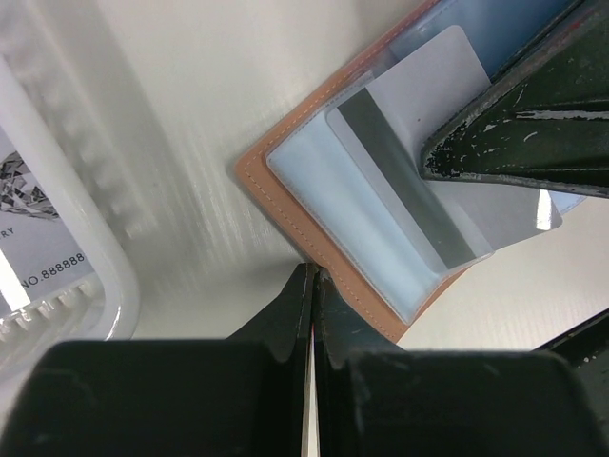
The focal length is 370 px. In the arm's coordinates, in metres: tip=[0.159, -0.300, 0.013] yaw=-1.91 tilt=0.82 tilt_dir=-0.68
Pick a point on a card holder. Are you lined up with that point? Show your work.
Card holder: pixel (273, 188)
Where the gripper would land, going straight down: (309, 275)
Gap right in the picture ≈ -0.015 m
Gap up in the picture ≈ 0.035 m
Picture right, in the arm's axes = (cos(yaw), sin(yaw)) = (cos(-1.91), sin(-1.91)) = (-0.333, -0.943)
Picture up, in the arm's axes = (-sin(yaw), cos(yaw)) = (0.943, -0.333)
Move = gap right × picture right + gap up × picture up = -0.015 × (-0.333, -0.943) + 0.035 × (0.943, -0.333) = (0.038, 0.002) m
New position = tip + move = (0.159, -0.300) + (0.038, 0.002) = (0.197, -0.298) m
Distance to move = √(0.038² + 0.002²) = 0.038 m
Lined up (within 0.02 m)? 0.038 ≥ 0.02, so no
